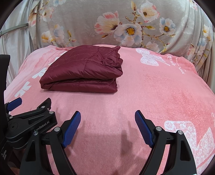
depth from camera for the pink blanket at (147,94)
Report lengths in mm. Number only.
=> 213
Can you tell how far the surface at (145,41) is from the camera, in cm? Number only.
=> 52.5
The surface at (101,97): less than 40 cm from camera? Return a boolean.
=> true
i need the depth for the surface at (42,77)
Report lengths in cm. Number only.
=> 20.2
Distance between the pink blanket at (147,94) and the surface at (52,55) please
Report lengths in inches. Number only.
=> 26.6
